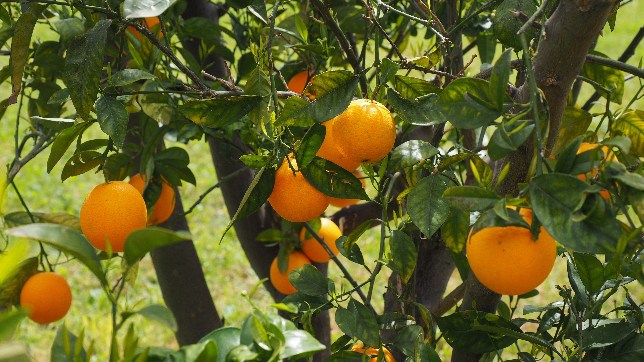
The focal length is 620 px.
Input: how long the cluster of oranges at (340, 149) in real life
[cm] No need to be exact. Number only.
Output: 20
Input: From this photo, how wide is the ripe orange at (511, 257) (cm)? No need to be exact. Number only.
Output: 7
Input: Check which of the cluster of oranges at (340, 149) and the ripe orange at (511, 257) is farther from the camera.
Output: cluster of oranges
